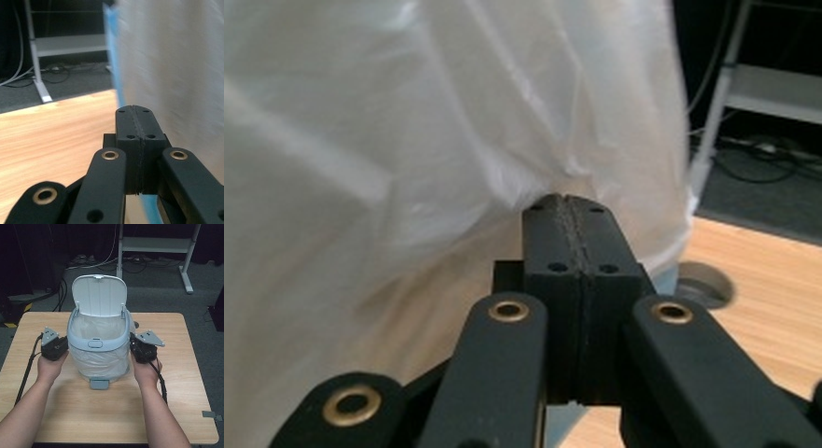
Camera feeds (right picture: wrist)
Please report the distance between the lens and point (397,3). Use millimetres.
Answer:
about 97mm
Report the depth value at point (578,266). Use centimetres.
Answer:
about 8.4cm
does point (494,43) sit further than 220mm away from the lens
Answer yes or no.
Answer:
no
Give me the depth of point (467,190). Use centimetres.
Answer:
about 12.0cm
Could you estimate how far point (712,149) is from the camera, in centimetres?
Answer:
about 172.6cm
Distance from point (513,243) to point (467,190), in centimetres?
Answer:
about 2.5cm
